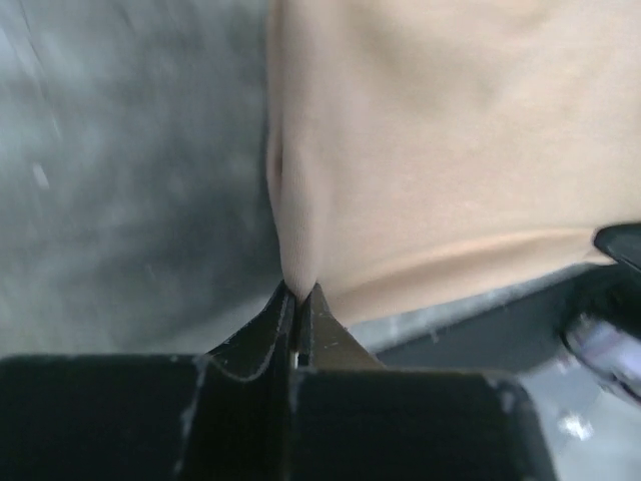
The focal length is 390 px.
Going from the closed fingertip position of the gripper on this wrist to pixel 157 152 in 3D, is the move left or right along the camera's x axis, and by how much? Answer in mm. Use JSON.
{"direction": "left", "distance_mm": 43}

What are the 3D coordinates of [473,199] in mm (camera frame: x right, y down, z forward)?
(73, -21, 186)

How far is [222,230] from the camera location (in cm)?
14.4

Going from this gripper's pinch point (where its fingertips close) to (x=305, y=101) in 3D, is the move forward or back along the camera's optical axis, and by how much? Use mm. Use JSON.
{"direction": "back", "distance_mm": 19}

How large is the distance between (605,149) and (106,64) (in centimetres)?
23.9

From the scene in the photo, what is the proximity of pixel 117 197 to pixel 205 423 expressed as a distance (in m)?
0.100

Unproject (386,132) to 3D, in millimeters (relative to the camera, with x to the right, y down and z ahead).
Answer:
(26, -43, 151)

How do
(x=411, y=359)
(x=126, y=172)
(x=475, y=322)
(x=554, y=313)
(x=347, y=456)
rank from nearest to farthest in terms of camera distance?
(x=347, y=456)
(x=126, y=172)
(x=411, y=359)
(x=475, y=322)
(x=554, y=313)

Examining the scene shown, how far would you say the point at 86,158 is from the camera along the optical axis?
10.9cm

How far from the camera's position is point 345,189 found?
6.00 inches

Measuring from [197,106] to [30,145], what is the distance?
4.5cm

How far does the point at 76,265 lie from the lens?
121 mm

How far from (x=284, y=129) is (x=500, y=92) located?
10.0cm

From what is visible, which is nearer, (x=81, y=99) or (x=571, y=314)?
(x=81, y=99)

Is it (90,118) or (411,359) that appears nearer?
(90,118)

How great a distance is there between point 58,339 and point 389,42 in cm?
15.0

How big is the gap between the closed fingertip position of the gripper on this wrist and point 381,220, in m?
0.045

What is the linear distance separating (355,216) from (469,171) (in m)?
0.061

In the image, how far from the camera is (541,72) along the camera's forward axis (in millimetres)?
175

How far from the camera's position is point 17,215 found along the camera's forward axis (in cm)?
10.7

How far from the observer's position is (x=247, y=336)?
91 millimetres

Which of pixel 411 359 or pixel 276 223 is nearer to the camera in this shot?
pixel 276 223

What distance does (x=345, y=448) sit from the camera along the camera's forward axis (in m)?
0.030

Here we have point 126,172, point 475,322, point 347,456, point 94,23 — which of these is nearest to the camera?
point 347,456

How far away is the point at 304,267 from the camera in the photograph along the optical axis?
0.147m

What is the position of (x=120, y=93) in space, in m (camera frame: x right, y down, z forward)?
(-0.054, -0.041, 0.106)

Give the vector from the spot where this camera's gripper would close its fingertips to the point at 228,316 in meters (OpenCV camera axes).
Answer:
(-0.032, 0.013, 0.015)
